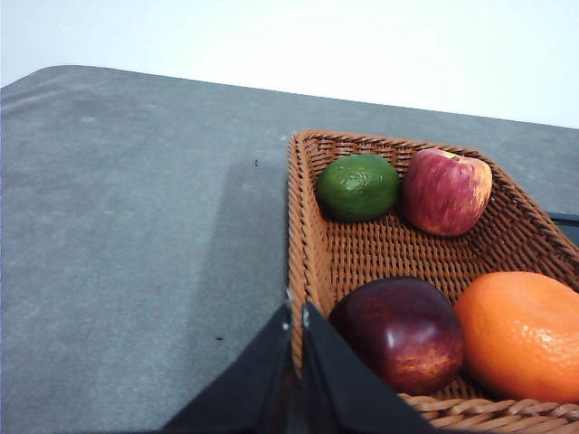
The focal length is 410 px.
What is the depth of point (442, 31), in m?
0.66
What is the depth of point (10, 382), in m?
0.21
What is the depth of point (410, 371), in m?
0.19
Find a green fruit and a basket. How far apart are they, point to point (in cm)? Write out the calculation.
Green fruit: pixel (358, 185), depth ≈ 33.4 cm
Basket: pixel (336, 257), depth ≈ 32.0 cm
Gap across the image ≈ 6.0 cm
Depth gap = 33.4 − 32.0 = 1.4 cm
Total distance = √(gap across the image² + depth gap²) = √(6.0² + 1.4²) = 6.2 cm
